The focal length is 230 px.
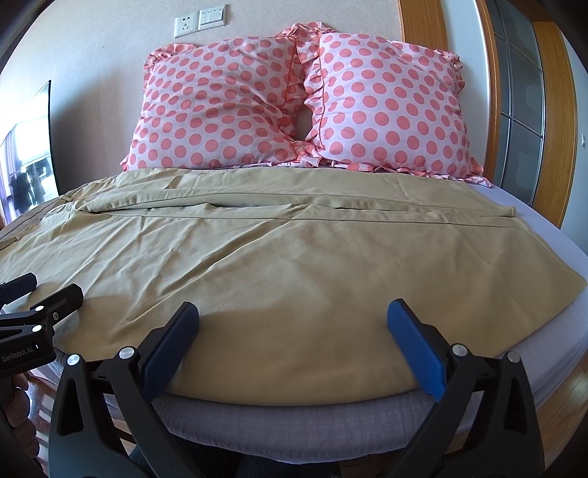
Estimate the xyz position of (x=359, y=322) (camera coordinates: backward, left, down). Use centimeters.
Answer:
(-10.5, -3.3, 4.1)

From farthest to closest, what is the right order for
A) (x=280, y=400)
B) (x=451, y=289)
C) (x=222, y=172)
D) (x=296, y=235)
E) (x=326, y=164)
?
(x=326, y=164) → (x=222, y=172) → (x=296, y=235) → (x=451, y=289) → (x=280, y=400)

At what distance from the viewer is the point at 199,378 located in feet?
0.261

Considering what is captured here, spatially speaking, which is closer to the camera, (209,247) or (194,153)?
(209,247)

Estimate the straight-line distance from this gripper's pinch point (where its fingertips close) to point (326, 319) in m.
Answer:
0.028

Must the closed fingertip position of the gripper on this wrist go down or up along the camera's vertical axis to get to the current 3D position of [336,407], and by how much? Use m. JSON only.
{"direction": "down", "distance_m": 0.033}

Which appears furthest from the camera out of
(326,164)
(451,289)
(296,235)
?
(326,164)

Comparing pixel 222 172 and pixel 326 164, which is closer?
pixel 222 172

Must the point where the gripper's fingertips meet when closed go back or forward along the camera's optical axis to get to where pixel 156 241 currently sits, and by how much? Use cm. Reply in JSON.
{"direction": "forward", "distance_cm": 2.9}

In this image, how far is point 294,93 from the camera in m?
0.471

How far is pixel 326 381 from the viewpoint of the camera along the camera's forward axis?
0.081 m

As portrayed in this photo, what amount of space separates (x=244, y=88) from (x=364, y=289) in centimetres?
49.1

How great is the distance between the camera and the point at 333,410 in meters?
0.072

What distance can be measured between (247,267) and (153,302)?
2.43 inches

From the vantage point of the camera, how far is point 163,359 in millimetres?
66

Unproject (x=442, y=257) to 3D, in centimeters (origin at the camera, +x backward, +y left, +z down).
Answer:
(-15.1, -11.8, 1.4)

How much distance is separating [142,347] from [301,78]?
1.960 ft

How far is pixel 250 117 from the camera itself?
418mm

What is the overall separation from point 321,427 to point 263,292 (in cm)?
7.5

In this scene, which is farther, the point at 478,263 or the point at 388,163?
the point at 388,163

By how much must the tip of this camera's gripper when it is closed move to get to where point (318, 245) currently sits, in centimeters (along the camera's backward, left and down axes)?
(-3.0, -1.7, -3.2)

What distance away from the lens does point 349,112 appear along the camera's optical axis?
0.377 metres

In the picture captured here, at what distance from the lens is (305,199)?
8.98 inches

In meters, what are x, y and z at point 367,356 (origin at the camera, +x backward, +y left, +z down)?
(-0.090, -0.034, 0.053)

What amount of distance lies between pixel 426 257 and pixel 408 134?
347 mm

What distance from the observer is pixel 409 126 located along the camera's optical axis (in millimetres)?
375

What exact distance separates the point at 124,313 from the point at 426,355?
0.479 feet
